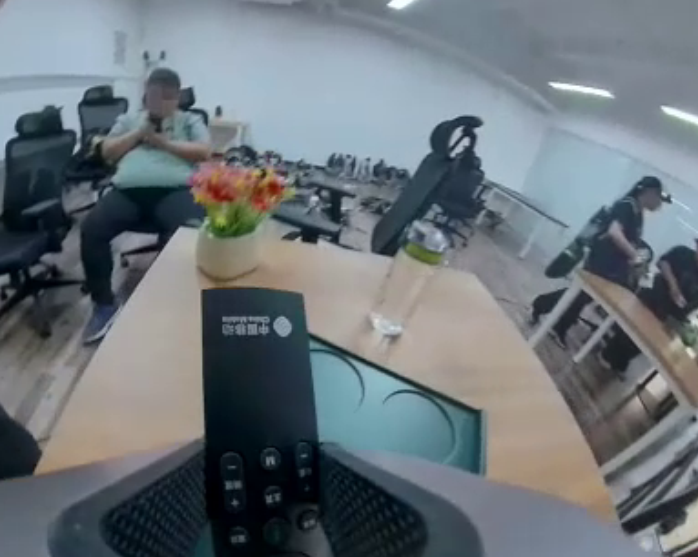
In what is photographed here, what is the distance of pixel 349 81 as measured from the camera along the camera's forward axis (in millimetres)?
4703

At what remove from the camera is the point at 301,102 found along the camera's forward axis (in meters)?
4.721

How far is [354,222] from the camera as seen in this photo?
329.9 centimetres

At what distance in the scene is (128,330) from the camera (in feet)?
0.981

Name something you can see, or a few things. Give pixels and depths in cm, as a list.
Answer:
- black remote control (261,461): 8.5 cm

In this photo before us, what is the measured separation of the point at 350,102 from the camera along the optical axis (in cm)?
491.0

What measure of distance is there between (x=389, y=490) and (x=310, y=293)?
44.7cm

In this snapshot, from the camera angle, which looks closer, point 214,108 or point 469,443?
point 469,443

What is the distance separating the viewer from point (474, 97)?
5168mm

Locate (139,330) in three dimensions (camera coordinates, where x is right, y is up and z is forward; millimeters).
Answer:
(-291, -69, 307)

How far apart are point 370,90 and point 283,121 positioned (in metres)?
1.727

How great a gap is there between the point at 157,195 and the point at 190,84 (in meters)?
4.670

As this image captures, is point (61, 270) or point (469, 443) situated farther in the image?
point (61, 270)

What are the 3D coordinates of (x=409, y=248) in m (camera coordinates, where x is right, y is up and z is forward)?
(0.087, 0.043, 0.410)

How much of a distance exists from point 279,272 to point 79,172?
91.21 inches

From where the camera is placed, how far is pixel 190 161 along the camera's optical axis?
129.0 centimetres

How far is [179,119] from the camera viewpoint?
4.129ft

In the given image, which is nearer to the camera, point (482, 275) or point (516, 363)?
point (516, 363)
